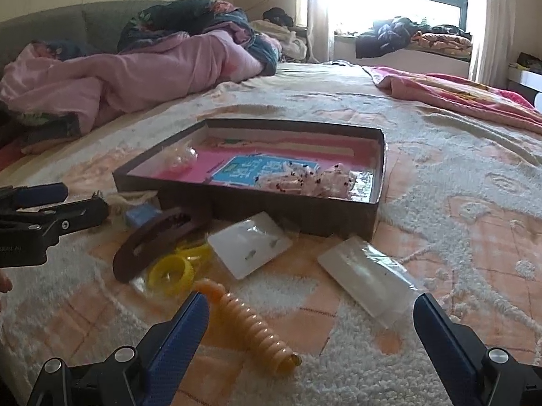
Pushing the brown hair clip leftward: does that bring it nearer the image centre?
no
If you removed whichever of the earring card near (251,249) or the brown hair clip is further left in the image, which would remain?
the earring card
